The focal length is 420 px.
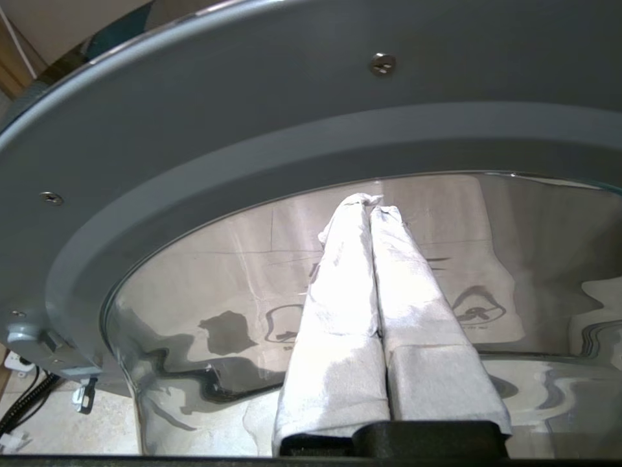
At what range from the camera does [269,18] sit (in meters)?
0.129

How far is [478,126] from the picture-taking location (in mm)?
157

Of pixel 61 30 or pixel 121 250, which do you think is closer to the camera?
pixel 121 250

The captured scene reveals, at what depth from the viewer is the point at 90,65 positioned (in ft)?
0.467

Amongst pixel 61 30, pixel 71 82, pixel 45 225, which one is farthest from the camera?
pixel 61 30

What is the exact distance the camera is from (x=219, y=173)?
17.8 cm

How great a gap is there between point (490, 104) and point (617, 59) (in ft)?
0.142

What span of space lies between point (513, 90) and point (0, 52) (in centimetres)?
156.0

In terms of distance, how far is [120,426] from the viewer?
3.194 feet

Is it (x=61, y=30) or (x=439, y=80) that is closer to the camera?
(x=439, y=80)

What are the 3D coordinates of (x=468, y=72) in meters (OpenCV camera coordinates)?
(0.055, -0.056, 0.145)

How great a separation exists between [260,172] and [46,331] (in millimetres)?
223

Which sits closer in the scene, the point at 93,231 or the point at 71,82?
the point at 71,82

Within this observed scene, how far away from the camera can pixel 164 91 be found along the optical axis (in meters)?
0.148

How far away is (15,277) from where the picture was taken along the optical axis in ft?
0.779

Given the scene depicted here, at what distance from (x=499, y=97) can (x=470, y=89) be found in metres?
0.013

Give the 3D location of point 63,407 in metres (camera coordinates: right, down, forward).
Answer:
(-0.585, 0.411, 1.007)

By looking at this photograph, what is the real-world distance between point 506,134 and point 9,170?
198 millimetres

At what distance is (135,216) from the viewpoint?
19.9 centimetres

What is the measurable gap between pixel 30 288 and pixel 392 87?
0.230 m

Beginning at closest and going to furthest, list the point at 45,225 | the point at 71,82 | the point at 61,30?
the point at 71,82, the point at 45,225, the point at 61,30

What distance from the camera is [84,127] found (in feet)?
0.521

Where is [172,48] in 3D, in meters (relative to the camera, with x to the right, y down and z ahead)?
(-0.044, -0.059, 0.136)
